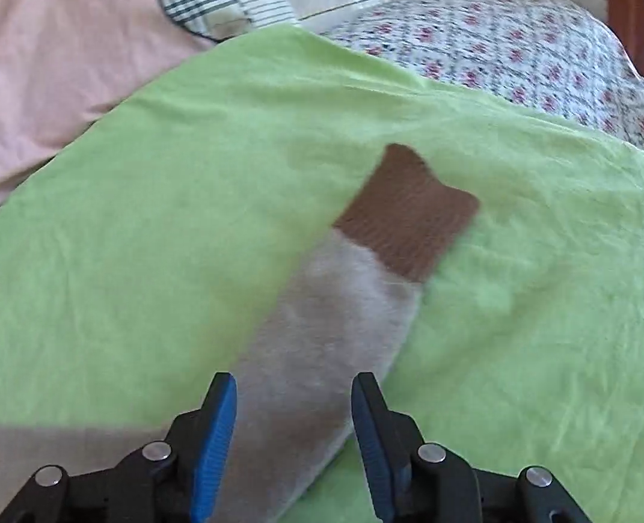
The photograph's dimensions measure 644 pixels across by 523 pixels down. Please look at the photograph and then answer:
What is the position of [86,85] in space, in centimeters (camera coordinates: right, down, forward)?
(-25.0, -20.0, 31.1)

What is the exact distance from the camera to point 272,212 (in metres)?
0.204

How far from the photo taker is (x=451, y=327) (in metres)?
0.137

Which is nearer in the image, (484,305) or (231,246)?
(484,305)

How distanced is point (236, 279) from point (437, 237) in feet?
0.323

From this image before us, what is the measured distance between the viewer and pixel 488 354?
0.124 metres

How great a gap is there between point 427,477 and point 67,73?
452 millimetres

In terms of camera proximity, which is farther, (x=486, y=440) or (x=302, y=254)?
(x=302, y=254)

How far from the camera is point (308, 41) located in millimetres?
340

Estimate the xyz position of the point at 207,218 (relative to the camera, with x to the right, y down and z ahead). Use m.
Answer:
(-0.069, -0.027, 0.216)

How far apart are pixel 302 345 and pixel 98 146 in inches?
11.38

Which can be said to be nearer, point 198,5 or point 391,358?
point 391,358

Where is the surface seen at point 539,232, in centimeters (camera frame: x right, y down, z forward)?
(10.2, -1.5, 15.2)

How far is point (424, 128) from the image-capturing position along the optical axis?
0.725 feet

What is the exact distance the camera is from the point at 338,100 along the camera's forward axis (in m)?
0.271

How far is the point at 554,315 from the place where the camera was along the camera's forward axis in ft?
0.403

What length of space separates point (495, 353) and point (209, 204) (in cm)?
18.2

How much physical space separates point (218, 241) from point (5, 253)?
22.9cm

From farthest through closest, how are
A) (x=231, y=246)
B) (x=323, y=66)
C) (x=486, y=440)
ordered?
(x=323, y=66)
(x=231, y=246)
(x=486, y=440)

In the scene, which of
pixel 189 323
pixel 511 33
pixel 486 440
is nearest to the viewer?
pixel 486 440

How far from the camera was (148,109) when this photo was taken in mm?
308

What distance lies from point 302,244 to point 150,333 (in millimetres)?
90

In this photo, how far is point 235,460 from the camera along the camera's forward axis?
4.68 inches
